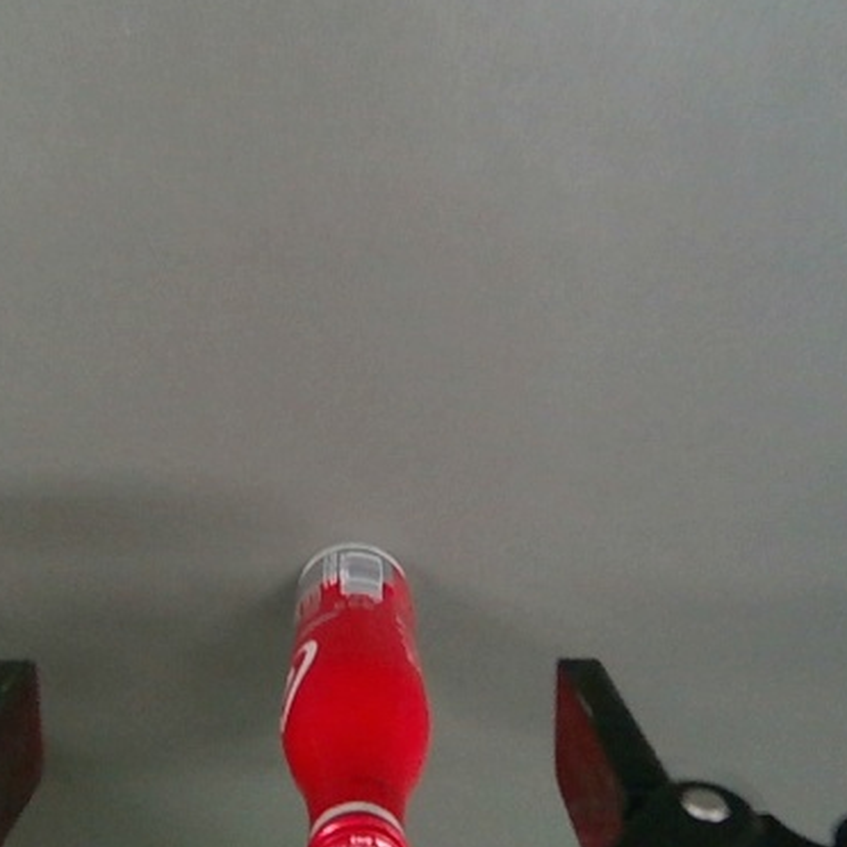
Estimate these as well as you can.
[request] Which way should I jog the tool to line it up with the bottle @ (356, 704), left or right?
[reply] Right.
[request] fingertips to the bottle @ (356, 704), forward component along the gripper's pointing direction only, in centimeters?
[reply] 11.9 cm.
